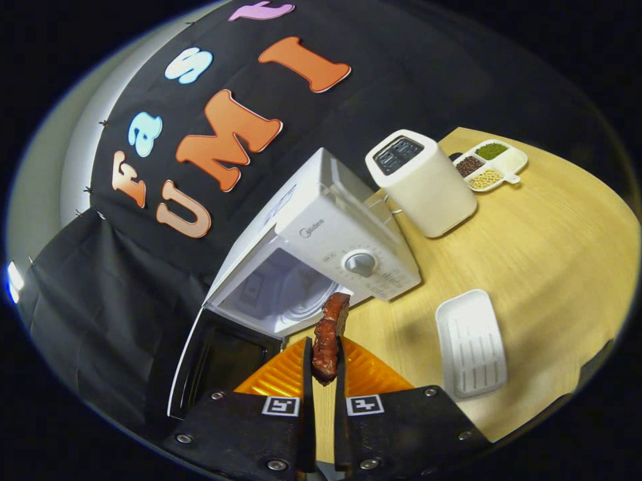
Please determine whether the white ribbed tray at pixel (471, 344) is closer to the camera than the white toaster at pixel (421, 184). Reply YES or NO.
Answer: YES
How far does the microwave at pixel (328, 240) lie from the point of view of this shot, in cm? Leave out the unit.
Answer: 25.2
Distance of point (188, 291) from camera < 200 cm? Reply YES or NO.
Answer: YES
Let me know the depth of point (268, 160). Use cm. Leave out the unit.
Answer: 65.9
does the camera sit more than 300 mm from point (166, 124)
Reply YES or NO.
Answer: YES
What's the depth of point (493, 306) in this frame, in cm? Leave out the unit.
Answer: 21.0
